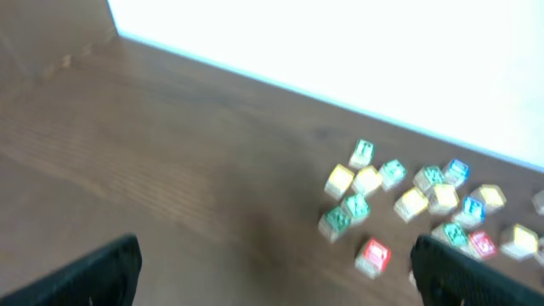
the on-screen vertical direction for getting the engraved cube located at column 392, row 170 to the block located at column 372, row 258 is down
With the camera unmoved, the horizontal direction the engraved cube located at column 392, row 170 must move in to be centred is left.
